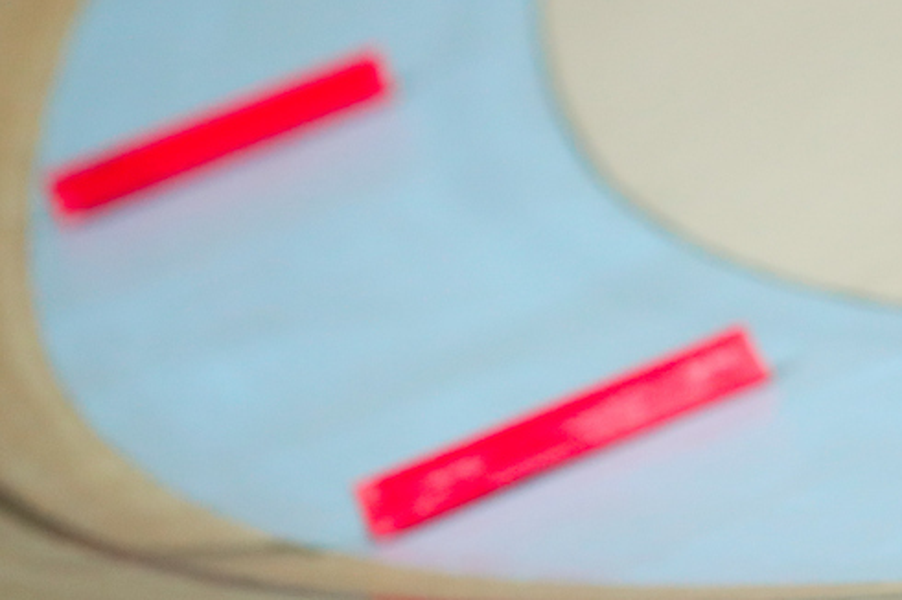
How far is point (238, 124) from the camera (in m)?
23.667
